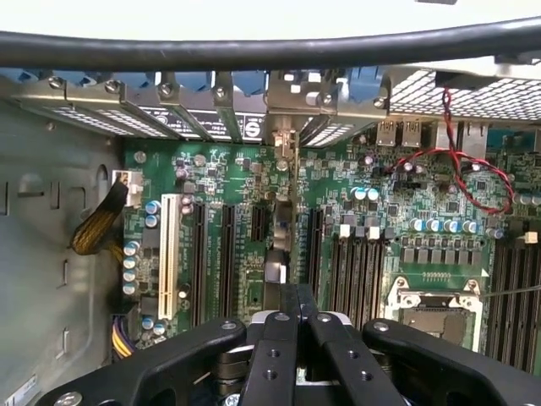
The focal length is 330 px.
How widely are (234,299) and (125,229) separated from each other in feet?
0.30

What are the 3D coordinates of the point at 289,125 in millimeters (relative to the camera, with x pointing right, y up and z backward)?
(9, 38, -156)

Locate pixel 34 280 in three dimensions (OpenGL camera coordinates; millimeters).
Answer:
(-111, -35, -155)

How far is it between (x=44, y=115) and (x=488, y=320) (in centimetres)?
31.5

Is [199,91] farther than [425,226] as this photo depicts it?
No

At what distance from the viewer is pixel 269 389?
0.239 feet

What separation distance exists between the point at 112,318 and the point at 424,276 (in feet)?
0.72

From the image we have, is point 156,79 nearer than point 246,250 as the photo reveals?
Yes

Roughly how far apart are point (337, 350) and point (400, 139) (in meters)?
0.17

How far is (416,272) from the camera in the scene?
246 millimetres

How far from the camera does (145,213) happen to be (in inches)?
9.27

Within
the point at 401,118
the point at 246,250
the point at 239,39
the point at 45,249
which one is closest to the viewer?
the point at 239,39

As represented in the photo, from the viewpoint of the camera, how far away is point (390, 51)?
0.257 feet

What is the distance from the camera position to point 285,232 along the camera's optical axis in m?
0.18

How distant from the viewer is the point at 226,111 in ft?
0.45

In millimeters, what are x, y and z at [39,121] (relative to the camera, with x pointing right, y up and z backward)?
(-105, 39, -150)

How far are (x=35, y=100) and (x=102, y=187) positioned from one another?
10.3 cm

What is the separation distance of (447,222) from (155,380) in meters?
0.23

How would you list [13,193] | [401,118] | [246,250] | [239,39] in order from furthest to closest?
[246,250] → [401,118] → [13,193] → [239,39]

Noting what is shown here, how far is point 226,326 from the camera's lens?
0.350ft

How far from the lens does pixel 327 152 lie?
9.43 inches

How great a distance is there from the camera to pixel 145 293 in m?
0.24
